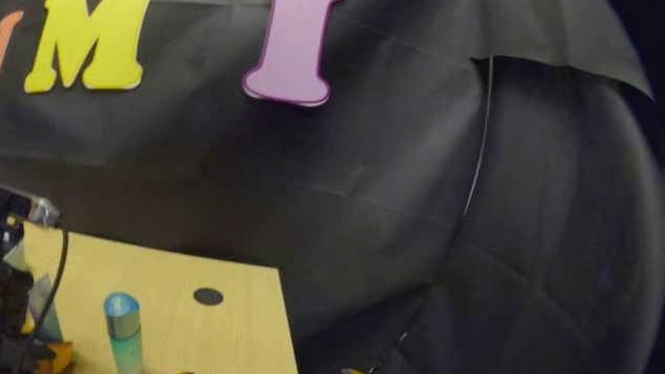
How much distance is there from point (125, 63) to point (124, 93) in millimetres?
77

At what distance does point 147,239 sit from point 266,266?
280 millimetres

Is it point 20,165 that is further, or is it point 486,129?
point 486,129

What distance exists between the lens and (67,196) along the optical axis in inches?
23.69

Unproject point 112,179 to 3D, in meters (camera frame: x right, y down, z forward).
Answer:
(-0.450, -0.038, 0.620)

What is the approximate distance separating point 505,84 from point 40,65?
109.1 centimetres

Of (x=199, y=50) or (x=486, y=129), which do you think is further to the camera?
(x=486, y=129)

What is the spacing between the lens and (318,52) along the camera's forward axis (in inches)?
26.13

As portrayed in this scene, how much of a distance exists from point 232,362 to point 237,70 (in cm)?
59.2

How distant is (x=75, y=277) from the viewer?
0.487 meters

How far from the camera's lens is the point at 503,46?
73.6 centimetres

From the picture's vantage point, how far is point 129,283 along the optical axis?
1.737 ft

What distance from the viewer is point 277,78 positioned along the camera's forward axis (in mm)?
654

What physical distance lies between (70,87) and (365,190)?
2.307 ft

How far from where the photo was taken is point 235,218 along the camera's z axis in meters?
0.710

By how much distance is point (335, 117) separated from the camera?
71.3 centimetres

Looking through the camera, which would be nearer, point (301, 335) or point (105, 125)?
point (105, 125)

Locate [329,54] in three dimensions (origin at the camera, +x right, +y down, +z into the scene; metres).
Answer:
(0.007, -0.313, 0.673)

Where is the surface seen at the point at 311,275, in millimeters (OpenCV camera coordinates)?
(-46, 233, 790)

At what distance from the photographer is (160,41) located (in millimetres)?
589

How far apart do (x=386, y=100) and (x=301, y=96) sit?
18.8 cm
